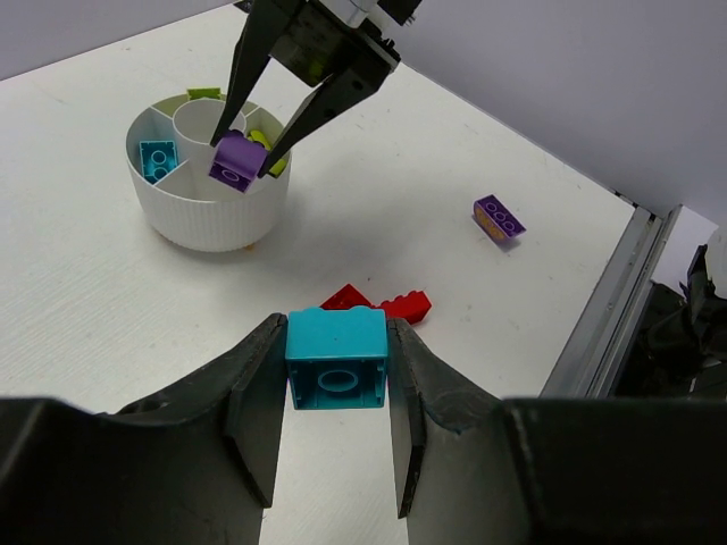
Prompt: Which direction, left or right from the camera's perspective, does the lime green lego near (x=206, y=91) travel if someone pushes it directly away from the cyan lego near (x=336, y=351)?
Response: Left

Prompt: A lid slides in horizontally and hides the cyan lego near (x=336, y=351) only after hiding the lime green lego near (x=206, y=91). From which side of the image does it enter: right or left?
Response: Left

Prompt: If the picture were flipped upside down, would the cyan lego near (x=336, y=351) be below the purple brick near (x=239, y=161)?
Response: No

Prompt: To tow the purple brick near (x=239, y=161) closer to the centre of the photo, which side of it should the rope be tied to, right or left?
Response: Right

